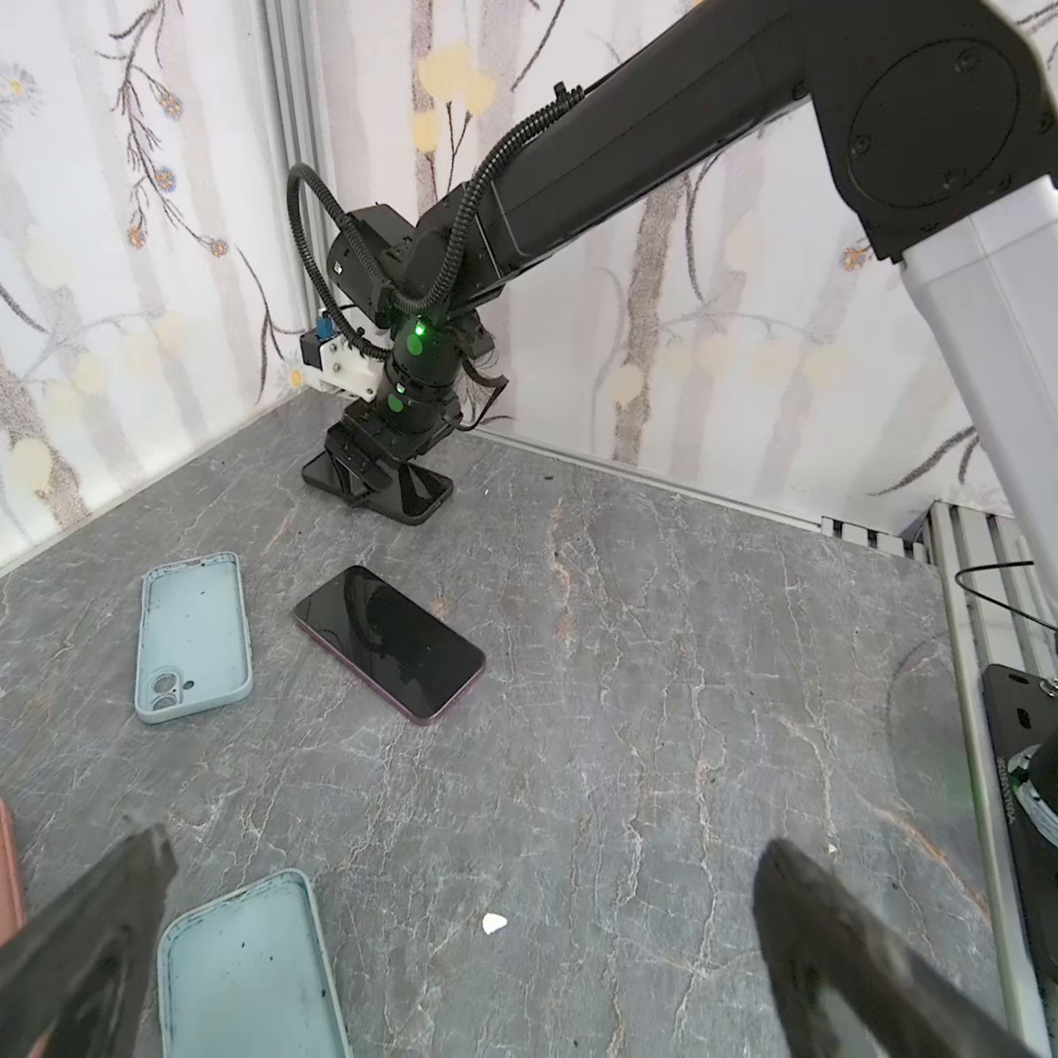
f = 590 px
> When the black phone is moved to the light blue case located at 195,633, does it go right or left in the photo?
left
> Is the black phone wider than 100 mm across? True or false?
false
